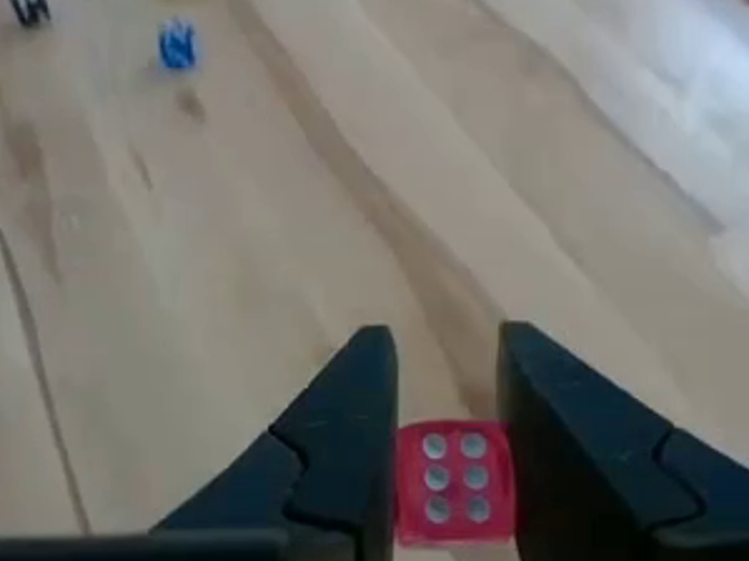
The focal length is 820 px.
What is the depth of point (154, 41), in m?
0.361
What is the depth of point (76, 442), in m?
0.241
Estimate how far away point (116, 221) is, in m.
0.295
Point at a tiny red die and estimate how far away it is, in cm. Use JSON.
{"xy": [449, 482], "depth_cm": 9.8}
